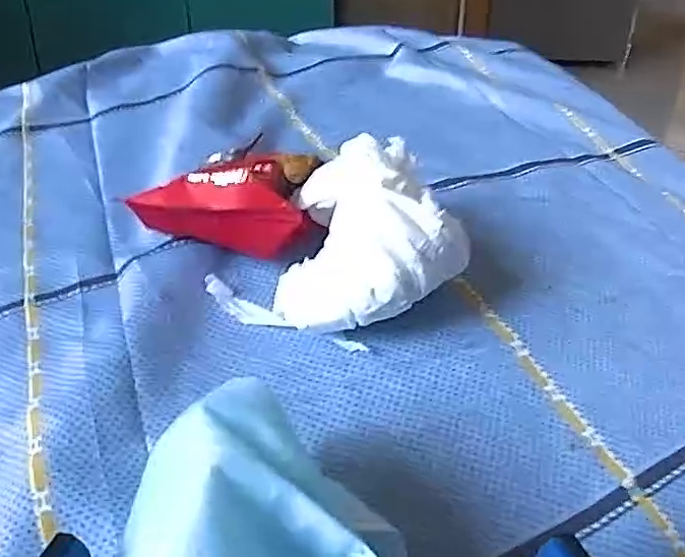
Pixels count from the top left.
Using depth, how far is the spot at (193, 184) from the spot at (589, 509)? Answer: 6.6 inches
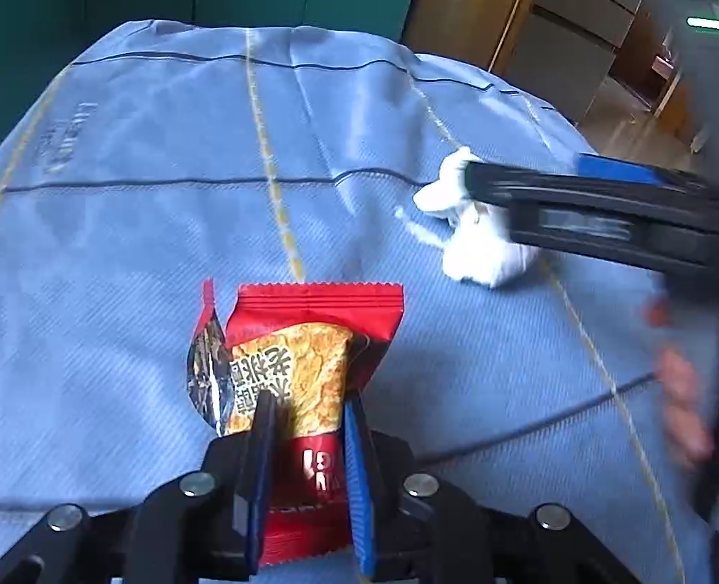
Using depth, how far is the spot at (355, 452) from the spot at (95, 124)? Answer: 10.2 inches
